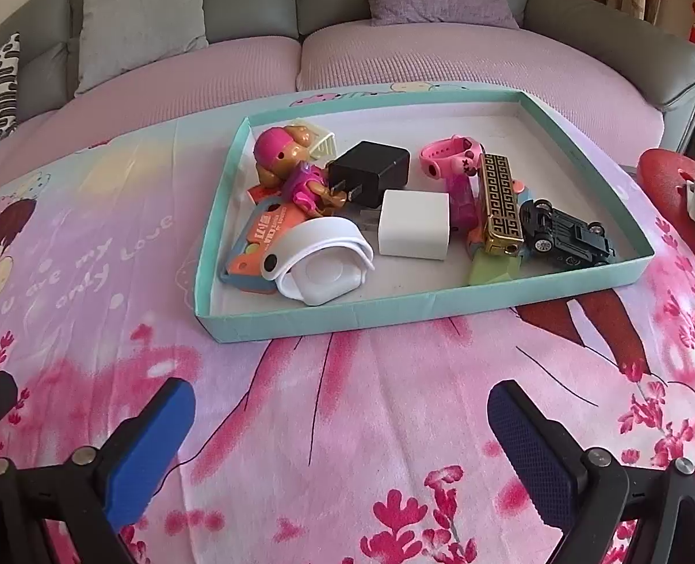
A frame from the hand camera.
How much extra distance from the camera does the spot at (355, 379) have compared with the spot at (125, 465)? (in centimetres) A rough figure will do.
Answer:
12
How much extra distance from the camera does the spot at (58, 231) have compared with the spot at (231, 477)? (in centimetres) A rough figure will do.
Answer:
14
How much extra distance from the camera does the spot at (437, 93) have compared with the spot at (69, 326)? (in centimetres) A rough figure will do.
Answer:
10
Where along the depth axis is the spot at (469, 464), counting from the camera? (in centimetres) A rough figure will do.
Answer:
14
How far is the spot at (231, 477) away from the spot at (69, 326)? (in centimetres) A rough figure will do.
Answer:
18
